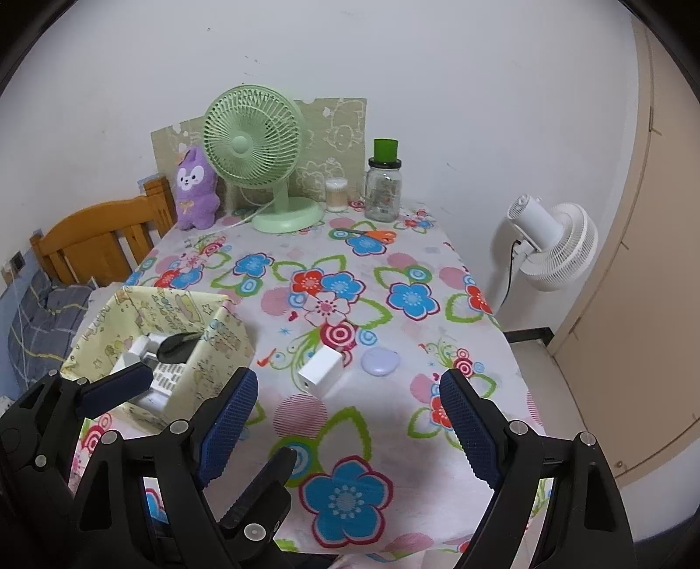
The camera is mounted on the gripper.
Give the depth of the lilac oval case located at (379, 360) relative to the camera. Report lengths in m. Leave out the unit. 0.308
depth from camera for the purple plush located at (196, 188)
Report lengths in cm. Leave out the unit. 54.6
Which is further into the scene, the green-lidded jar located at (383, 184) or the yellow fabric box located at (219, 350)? green-lidded jar
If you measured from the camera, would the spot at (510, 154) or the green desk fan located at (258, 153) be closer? green desk fan located at (258, 153)
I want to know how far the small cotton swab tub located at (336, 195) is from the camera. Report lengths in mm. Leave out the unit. 617
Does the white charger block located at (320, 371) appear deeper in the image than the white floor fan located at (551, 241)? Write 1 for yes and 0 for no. 0
